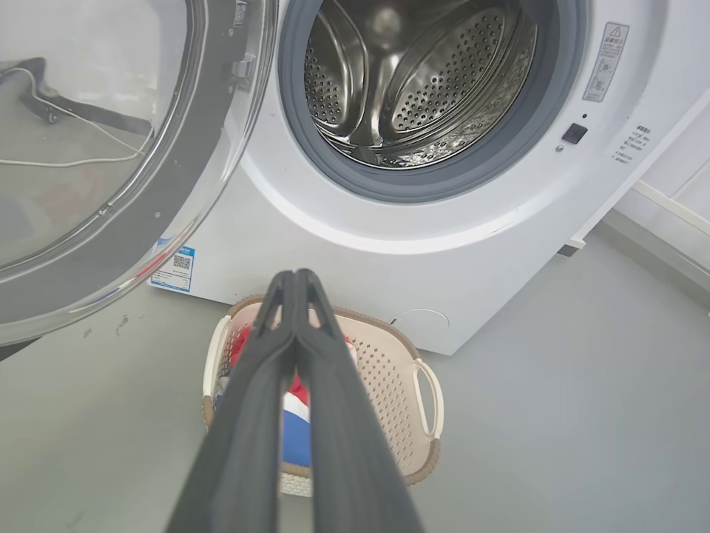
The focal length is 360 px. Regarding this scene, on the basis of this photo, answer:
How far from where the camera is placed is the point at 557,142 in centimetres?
48.2

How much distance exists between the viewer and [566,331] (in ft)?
3.402

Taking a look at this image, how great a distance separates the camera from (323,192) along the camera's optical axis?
0.511 m

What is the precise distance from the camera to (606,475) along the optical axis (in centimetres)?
73.3

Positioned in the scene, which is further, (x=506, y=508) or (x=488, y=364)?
(x=488, y=364)

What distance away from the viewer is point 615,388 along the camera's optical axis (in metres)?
0.935

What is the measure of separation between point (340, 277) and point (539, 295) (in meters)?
0.766

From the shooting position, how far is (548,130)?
474 millimetres

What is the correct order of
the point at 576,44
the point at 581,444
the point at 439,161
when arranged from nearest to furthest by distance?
1. the point at 576,44
2. the point at 439,161
3. the point at 581,444

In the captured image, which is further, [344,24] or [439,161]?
[344,24]

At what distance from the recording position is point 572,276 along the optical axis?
1.287 metres

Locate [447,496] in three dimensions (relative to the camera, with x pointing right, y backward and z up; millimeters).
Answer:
(142, -585, -356)

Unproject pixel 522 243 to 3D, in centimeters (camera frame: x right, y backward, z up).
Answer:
(24.5, -56.6, 3.5)

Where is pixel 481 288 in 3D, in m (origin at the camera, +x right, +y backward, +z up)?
(0.206, -0.629, -0.036)

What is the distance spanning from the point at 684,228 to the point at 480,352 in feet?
4.336

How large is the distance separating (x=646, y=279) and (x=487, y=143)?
1.369 meters

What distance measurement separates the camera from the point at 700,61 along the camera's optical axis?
0.404m

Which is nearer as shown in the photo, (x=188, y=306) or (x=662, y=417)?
(x=188, y=306)

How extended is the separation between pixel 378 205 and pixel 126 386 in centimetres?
45.7

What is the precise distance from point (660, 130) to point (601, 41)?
136 millimetres

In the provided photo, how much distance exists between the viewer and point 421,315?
67.3 cm

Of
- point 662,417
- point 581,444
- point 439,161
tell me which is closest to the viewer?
point 439,161

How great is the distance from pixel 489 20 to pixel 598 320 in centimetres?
89.7
